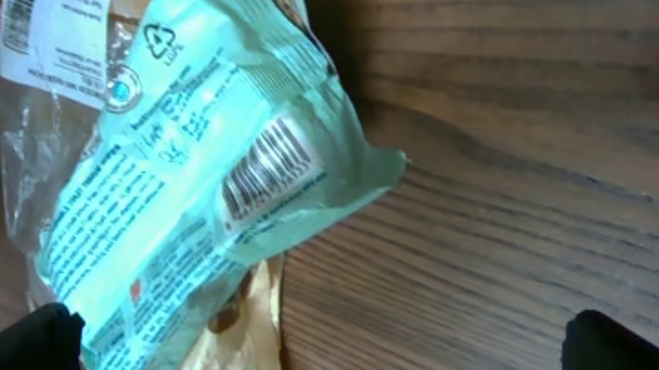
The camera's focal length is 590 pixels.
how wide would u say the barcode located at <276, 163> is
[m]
0.012 m
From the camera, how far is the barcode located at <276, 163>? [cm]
13.8 cm
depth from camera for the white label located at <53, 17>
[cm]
18.2 cm
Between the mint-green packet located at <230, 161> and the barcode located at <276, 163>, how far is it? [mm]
15 mm
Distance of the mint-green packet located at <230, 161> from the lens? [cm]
14.7 cm
